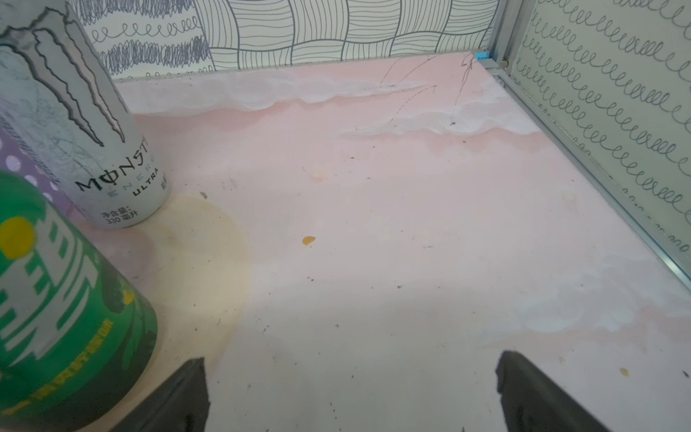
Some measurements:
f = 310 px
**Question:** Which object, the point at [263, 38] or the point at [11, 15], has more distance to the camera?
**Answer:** The point at [263, 38], I'd say.

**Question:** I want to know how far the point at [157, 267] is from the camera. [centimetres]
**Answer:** The depth is 20.8 cm.

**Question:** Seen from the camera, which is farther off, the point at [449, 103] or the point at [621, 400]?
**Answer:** That would be the point at [449, 103].

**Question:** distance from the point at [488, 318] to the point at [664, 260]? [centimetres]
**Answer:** It comes to 13.5 cm.

